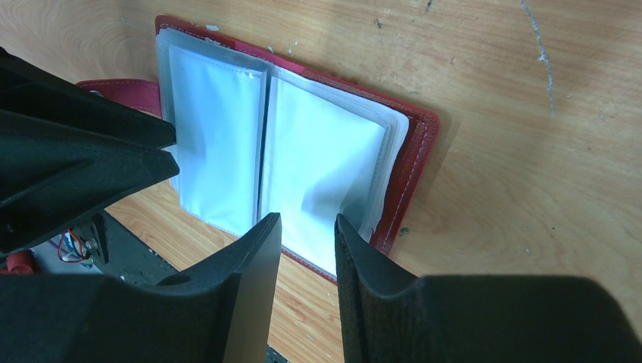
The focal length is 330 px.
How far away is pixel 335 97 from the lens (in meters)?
0.130

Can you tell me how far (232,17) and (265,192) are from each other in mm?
86

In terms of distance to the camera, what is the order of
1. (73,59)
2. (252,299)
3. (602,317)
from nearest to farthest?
(602,317) → (252,299) → (73,59)

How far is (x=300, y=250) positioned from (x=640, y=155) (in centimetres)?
13.8

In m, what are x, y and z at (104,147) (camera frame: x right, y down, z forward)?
(-0.094, -0.014, 0.142)

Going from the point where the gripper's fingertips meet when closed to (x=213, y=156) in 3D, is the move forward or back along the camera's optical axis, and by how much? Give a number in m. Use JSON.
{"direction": "forward", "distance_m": 0.027}

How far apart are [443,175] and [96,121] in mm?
167

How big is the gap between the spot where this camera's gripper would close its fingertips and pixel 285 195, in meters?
0.022

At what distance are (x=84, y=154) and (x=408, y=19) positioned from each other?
143 millimetres

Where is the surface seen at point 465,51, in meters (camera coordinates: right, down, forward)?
(0.047, -0.041, 0.102)

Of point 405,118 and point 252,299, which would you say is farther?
point 405,118

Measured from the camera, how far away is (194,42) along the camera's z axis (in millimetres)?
159

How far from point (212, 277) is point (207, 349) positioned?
0.77 inches

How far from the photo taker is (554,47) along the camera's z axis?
0.294 ft

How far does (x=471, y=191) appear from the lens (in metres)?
0.118

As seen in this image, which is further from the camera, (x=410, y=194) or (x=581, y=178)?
(x=410, y=194)

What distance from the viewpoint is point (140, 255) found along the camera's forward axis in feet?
1.073

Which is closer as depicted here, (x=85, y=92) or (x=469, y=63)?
(x=469, y=63)

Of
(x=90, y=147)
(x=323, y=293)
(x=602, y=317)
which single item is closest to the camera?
(x=602, y=317)

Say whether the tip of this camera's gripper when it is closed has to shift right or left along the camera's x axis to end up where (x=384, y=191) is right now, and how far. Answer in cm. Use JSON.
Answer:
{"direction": "right", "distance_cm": 3.3}

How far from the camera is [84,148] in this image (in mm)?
139

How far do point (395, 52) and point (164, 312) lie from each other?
10.6 centimetres

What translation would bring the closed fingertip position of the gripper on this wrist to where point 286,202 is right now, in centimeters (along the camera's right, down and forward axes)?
(-1.0, -0.8, 1.7)

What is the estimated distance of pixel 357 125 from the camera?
12.6 cm

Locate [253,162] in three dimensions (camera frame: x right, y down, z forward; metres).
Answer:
(-0.033, -0.008, 0.164)

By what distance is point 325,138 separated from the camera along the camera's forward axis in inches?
5.41

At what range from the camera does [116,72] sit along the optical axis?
224 millimetres
